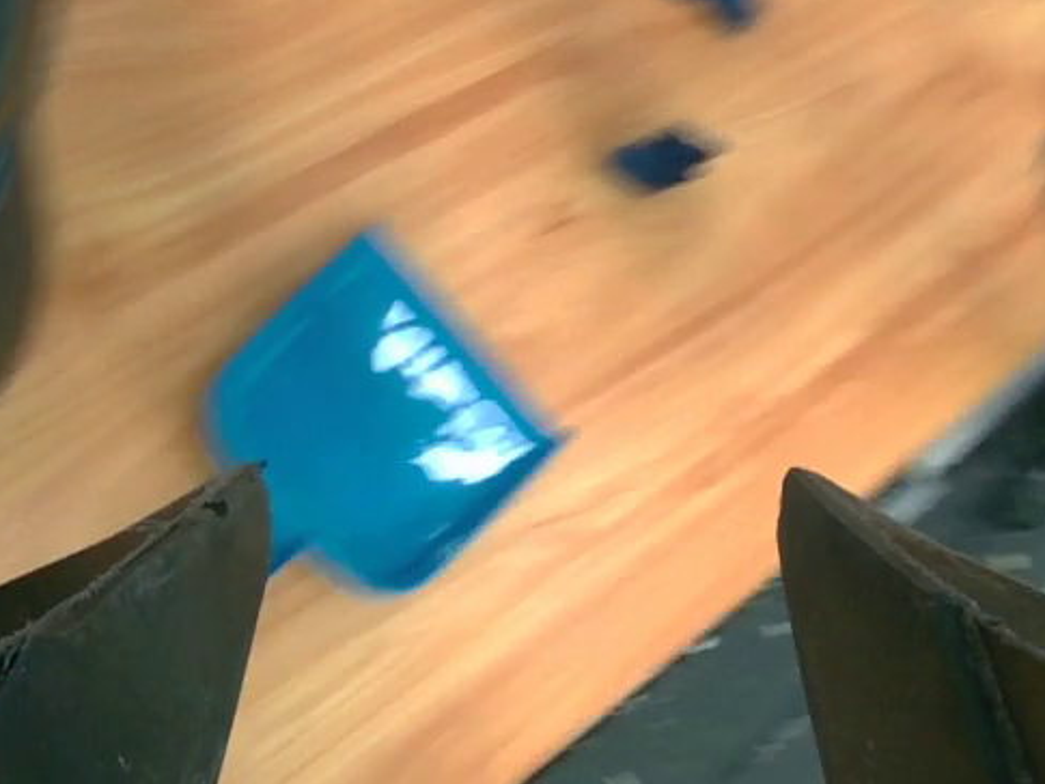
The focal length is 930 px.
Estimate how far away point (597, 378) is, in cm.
42.9
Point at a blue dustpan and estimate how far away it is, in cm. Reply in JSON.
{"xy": [358, 401], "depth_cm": 38.5}
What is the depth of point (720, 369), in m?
0.454
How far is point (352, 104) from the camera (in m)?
0.395
